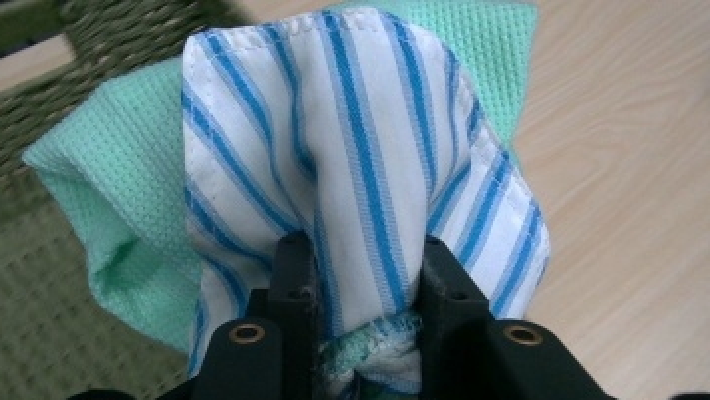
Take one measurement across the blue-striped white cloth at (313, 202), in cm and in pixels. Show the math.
True span ≈ 8.4 cm
Edge pixels: (188, 207), (532, 195)
Span in pixels = √((532 - 188)² + (207 - 195)²) = 344 px
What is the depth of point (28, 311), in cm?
27.6
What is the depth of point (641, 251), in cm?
31.3
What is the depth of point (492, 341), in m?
0.069
